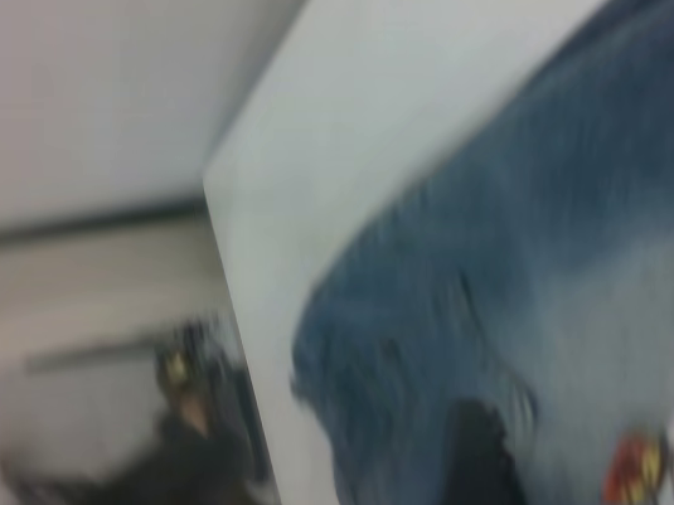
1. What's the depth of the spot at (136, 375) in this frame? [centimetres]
Somewhere near 283.7cm.
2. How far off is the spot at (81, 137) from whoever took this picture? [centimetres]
Its depth is about 63.1cm.
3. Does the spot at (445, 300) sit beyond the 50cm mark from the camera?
no
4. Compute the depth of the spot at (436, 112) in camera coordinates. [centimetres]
Maybe 32.8cm.
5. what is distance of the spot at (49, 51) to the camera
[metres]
0.477m, roughly.
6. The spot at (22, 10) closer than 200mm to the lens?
no
